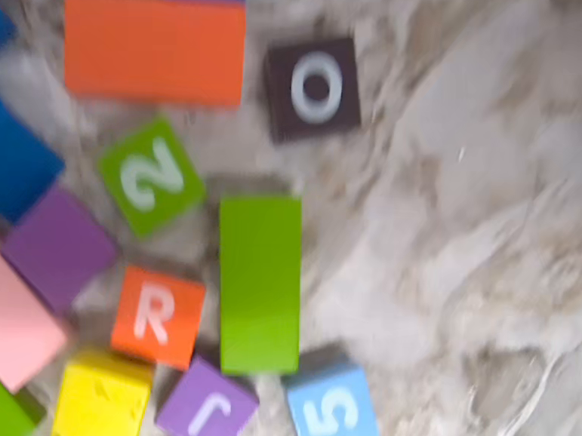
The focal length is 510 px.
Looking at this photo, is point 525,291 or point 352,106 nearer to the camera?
point 352,106

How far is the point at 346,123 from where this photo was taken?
0.188 m

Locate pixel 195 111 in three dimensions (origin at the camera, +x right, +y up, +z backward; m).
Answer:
(-0.036, 0.035, -0.193)

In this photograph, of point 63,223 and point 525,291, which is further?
point 525,291

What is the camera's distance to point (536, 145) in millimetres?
217

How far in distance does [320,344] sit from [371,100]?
0.286 feet

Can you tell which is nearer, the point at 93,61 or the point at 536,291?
the point at 93,61

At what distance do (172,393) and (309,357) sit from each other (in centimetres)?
5.6

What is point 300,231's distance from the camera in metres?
0.199

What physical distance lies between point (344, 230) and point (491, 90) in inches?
2.81

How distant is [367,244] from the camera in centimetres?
20.4

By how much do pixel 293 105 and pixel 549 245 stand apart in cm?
11.5

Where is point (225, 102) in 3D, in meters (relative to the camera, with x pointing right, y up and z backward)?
(-0.024, 0.035, -0.182)

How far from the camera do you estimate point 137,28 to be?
0.176 metres

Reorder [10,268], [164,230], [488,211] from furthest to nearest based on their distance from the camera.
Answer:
1. [488,211]
2. [164,230]
3. [10,268]

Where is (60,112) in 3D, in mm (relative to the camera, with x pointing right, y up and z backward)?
(-84, 35, -184)

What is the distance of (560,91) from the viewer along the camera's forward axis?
21.9cm

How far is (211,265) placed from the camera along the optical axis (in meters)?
0.192

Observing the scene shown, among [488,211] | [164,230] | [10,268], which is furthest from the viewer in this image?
[488,211]

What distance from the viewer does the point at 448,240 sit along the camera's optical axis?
210 mm

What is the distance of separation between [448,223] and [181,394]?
119 mm

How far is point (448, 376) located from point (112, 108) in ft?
0.533

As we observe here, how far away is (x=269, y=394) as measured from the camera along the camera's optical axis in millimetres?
195
